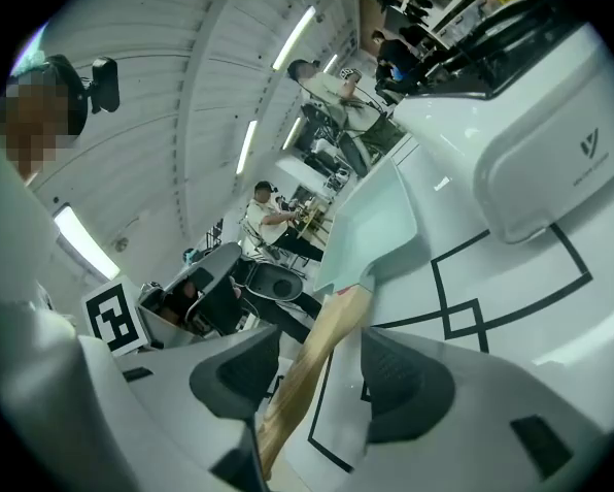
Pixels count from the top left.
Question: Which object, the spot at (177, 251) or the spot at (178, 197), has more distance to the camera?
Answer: It's the spot at (177, 251).

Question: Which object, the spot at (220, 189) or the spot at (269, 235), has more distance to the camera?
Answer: It's the spot at (220, 189).

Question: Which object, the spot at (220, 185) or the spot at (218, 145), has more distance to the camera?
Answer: It's the spot at (220, 185).

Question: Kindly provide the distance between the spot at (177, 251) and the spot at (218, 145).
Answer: ~8.6 ft

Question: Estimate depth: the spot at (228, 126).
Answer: I'd say 8.1 ft.

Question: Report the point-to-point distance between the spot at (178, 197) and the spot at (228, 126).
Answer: ~5.5 ft

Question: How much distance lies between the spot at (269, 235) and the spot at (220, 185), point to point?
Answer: ~9.3 ft

